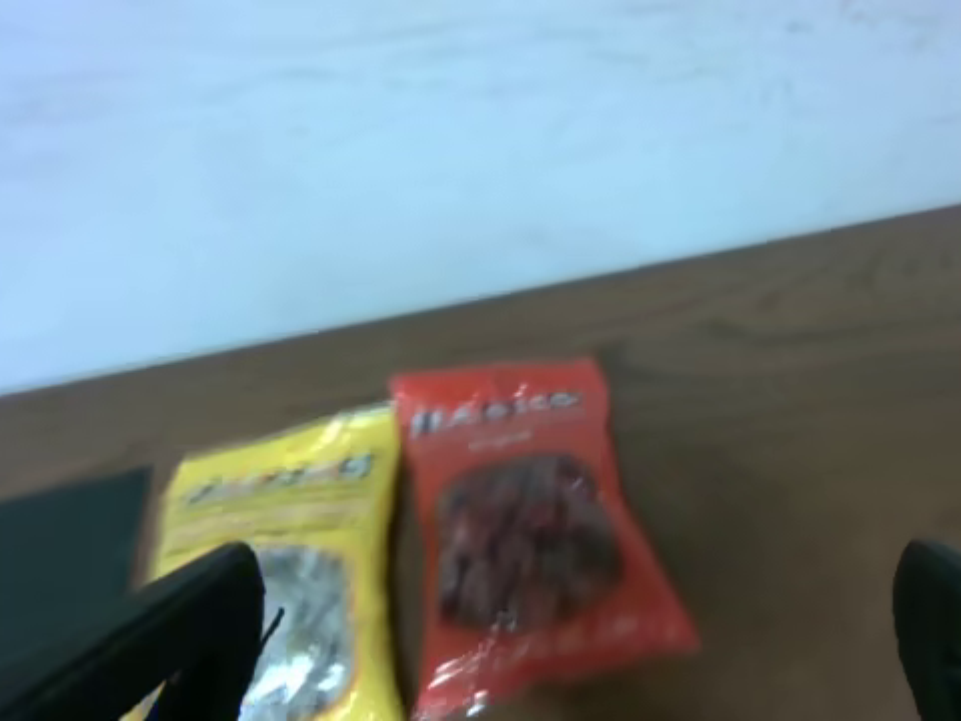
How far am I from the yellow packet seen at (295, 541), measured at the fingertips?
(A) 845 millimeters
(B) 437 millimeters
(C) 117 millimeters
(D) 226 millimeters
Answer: (D) 226 millimeters
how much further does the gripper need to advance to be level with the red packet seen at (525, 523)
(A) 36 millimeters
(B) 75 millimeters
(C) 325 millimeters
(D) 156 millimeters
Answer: (D) 156 millimeters
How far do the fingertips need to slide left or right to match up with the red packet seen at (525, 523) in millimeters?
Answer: Left: 20 millimeters
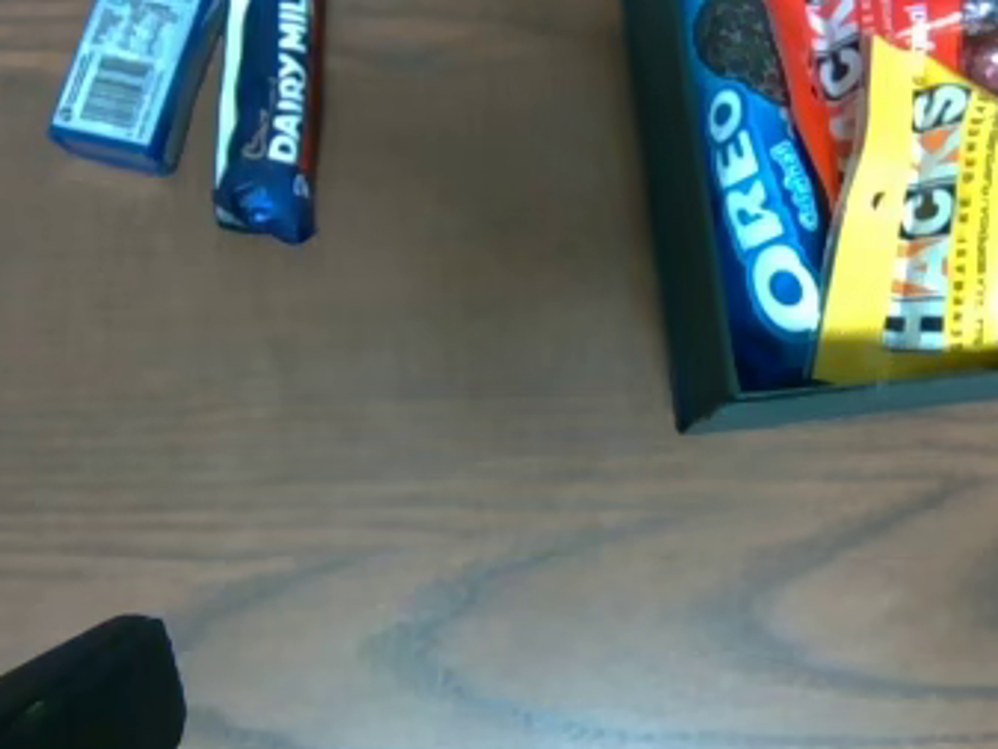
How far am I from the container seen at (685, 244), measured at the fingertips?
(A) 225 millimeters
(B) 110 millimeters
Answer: (A) 225 millimeters
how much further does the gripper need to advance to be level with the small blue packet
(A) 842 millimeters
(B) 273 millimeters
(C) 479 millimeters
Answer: (B) 273 millimeters
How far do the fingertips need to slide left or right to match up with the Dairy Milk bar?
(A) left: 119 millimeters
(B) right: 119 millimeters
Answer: (A) left: 119 millimeters
